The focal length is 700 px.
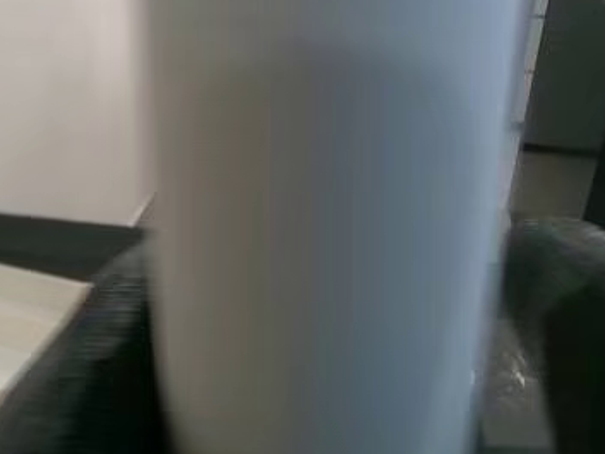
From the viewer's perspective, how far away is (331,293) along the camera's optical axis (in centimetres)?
5.9

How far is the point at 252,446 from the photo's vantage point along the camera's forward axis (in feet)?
0.210

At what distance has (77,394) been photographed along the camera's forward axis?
0.063 metres

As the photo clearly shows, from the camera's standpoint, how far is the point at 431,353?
2.44 inches

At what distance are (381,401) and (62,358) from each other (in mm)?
29

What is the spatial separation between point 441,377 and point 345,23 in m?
0.033

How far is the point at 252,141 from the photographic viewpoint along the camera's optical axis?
0.207 feet

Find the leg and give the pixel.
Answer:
(331, 182)

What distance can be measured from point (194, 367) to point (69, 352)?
0.012 meters

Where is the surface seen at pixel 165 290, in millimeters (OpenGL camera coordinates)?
(-13, -6, -65)

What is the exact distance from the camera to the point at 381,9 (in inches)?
2.32

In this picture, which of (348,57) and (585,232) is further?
(585,232)

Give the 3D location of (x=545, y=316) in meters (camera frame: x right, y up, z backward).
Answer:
(0.027, -0.010, -0.079)

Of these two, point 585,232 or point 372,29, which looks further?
point 585,232

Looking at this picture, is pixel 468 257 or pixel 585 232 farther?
pixel 585 232

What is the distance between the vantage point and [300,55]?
6.1 centimetres

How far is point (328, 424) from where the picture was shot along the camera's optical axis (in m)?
0.062
